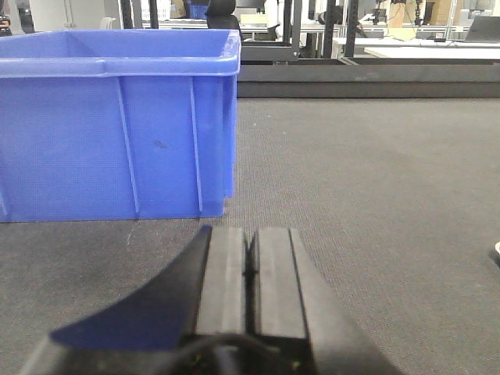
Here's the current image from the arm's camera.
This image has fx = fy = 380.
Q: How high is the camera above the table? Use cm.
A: 21.5 centimeters
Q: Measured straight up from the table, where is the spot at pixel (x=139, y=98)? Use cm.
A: 13.5 centimeters
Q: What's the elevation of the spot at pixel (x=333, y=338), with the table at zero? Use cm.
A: 16.1 centimeters
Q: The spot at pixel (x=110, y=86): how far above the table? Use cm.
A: 14.5 centimeters
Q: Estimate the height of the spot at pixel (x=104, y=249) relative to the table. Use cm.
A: 0.0 centimeters
